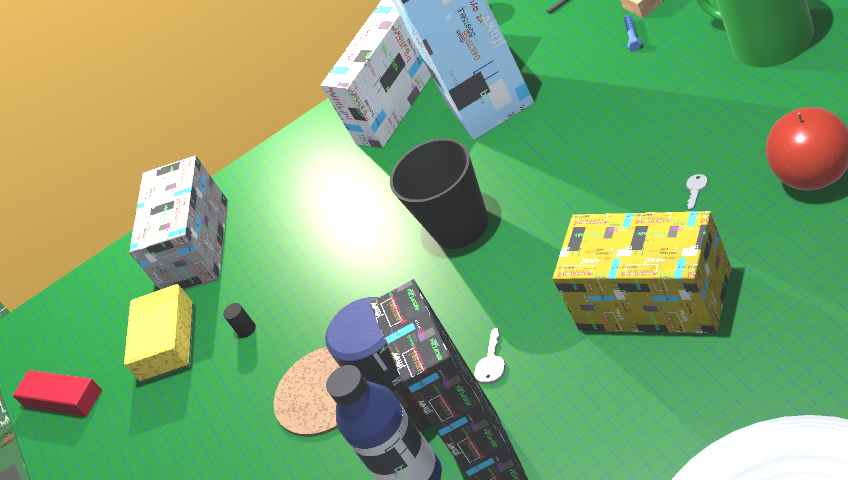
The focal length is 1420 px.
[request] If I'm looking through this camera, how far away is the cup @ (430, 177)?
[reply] about 1.39 meters
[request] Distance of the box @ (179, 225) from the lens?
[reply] about 1.45 meters
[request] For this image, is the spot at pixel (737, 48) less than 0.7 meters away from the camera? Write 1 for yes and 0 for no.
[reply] 0
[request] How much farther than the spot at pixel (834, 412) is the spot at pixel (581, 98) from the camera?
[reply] about 0.35 meters
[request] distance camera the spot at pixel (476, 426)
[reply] about 1.09 meters
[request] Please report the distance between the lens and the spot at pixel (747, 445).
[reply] about 1.09 meters
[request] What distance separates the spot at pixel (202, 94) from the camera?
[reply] about 1.80 meters
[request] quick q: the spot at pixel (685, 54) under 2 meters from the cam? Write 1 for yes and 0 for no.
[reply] 1
